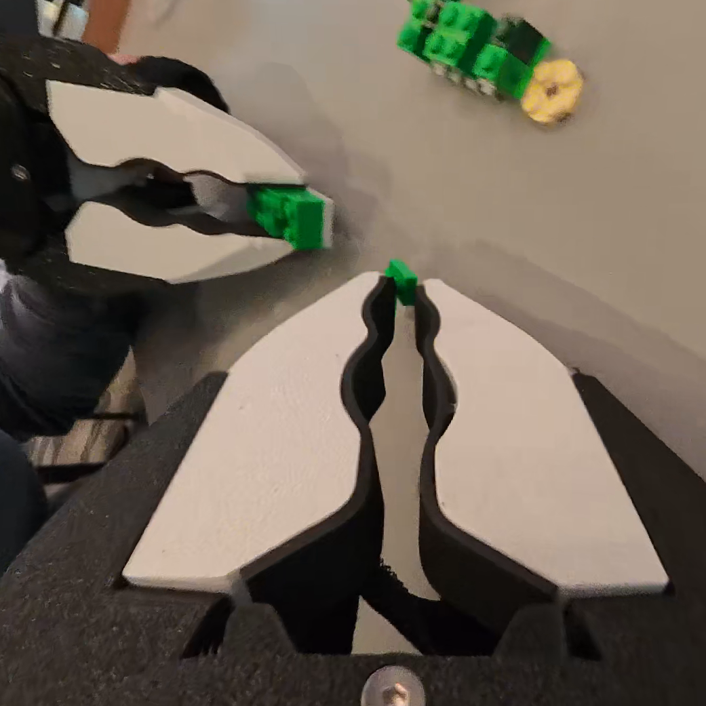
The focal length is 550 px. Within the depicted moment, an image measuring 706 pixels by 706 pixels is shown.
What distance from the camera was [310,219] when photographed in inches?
7.03

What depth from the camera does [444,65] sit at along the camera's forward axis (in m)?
0.150

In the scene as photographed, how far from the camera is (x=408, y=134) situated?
0.602 feet

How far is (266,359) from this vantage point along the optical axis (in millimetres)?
99

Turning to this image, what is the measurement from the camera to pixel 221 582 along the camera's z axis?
0.066 m

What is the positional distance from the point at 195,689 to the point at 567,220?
0.403 feet

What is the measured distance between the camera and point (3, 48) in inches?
7.56

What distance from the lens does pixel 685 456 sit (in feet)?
0.350

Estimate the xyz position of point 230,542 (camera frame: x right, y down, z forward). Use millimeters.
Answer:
(-15, 23, 70)

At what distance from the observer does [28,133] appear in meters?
0.204

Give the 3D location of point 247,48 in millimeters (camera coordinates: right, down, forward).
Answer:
(-57, -169, 298)

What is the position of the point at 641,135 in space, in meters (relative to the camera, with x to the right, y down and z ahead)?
(0.067, -0.051, 0.118)

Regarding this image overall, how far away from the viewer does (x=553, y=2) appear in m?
0.140
